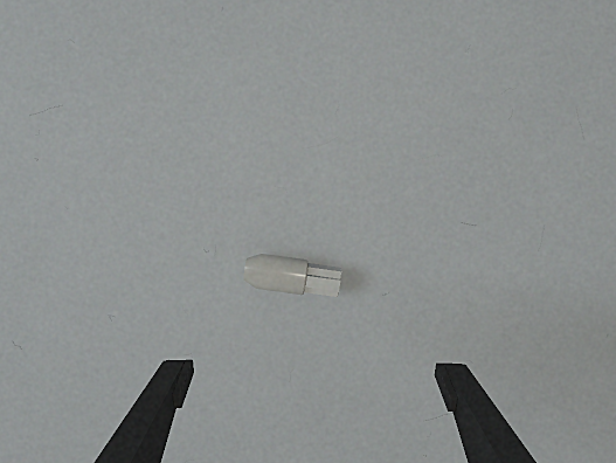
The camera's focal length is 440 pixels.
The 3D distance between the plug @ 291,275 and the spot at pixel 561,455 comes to sixteen centimetres.
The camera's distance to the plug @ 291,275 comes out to nineteen centimetres.
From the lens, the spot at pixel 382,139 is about nineteen centimetres away.
